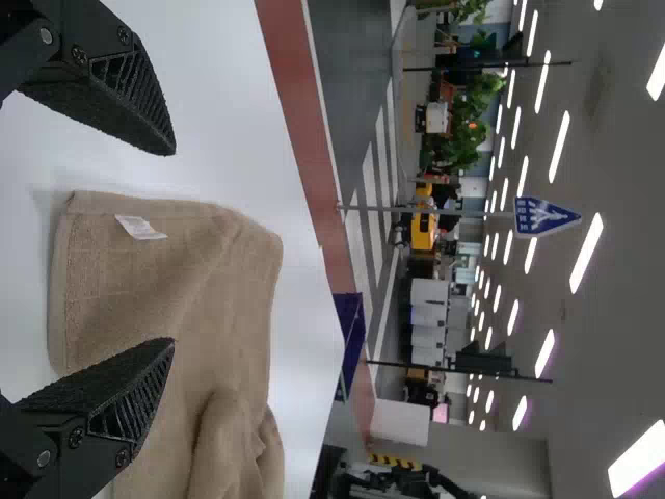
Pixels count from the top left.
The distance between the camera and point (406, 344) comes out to 9.78 metres.
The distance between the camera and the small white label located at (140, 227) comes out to 0.31 metres.
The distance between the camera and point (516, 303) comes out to 8.90 metres.
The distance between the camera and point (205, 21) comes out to 0.36 metres.
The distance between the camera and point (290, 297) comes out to 0.60 metres.
